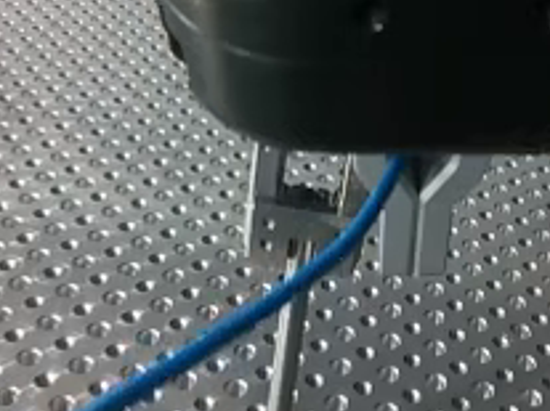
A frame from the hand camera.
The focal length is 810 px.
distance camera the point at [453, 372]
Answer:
I'd say 33.5 cm.
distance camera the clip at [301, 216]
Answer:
I'd say 20.8 cm.
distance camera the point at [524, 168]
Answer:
I'd say 47.9 cm.
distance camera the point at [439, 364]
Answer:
I'd say 33.7 cm.
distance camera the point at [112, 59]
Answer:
I'd say 54.5 cm.
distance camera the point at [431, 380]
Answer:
I'd say 33.3 cm.
